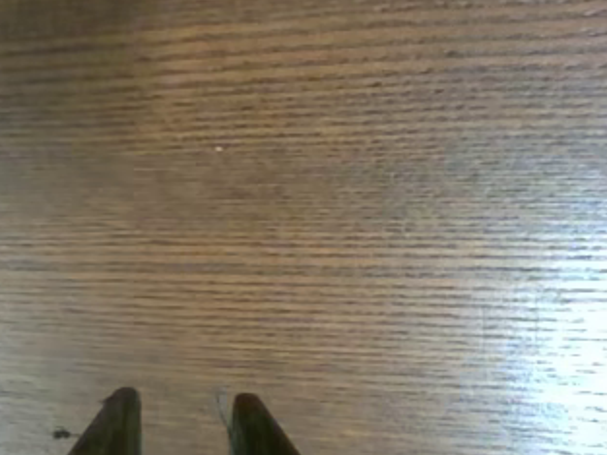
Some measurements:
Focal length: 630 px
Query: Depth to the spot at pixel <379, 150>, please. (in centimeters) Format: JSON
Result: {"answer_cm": 13.4}
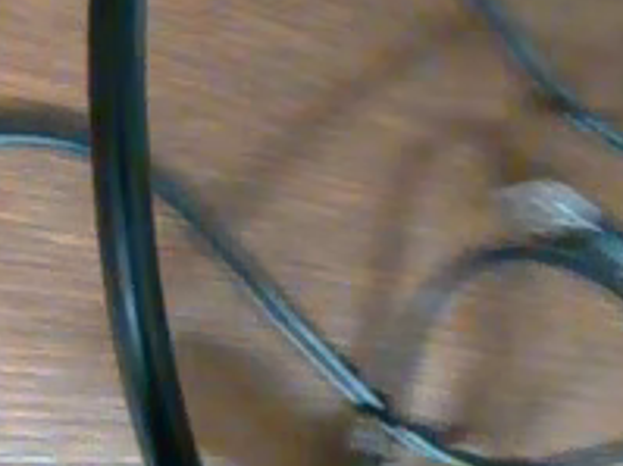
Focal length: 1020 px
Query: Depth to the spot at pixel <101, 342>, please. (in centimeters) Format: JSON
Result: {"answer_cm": 14.9}
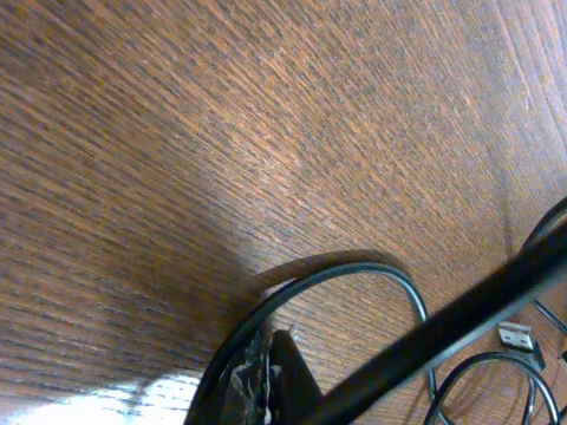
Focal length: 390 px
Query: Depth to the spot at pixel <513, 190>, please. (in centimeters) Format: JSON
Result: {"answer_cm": 14.6}
